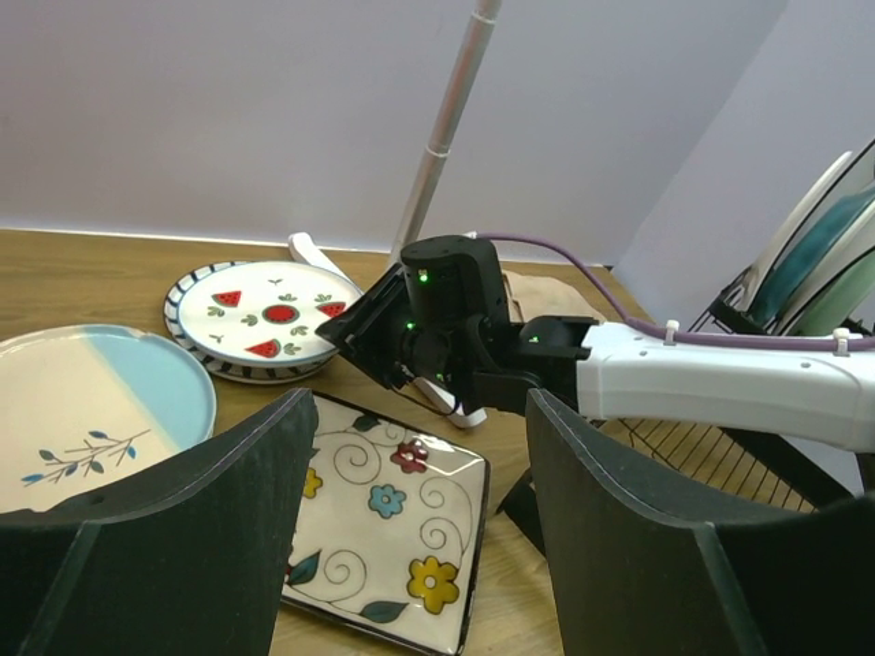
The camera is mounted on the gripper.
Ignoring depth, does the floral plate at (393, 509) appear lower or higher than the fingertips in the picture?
lower
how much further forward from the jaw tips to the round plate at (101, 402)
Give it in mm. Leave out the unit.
170
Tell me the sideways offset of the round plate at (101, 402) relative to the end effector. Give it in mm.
left 289
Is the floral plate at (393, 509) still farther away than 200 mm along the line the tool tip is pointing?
no
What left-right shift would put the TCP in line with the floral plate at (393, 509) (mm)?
left 39
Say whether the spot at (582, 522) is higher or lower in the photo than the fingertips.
lower
